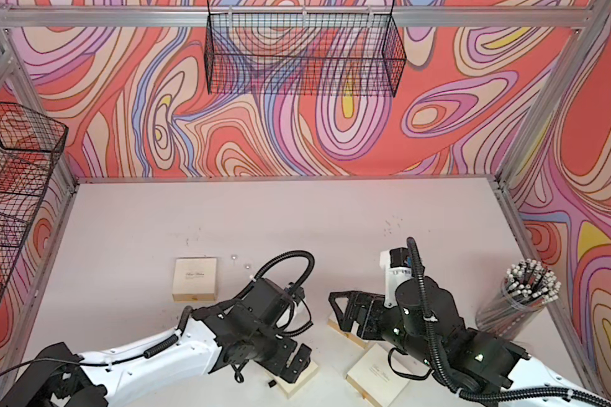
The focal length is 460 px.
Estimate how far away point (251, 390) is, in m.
0.879
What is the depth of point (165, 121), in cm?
112.2
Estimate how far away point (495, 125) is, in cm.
113.9
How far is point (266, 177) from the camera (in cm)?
126.4
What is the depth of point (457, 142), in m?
1.185
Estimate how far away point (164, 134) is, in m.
1.151
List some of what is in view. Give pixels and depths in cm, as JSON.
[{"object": "cup of pencils", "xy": [525, 288], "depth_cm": 80.6}]
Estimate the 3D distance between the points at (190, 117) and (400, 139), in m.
0.537
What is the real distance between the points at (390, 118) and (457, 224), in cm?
31.3
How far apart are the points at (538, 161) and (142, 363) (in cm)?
106.4
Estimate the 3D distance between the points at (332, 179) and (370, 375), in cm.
56.9
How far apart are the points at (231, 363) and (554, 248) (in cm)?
84.4
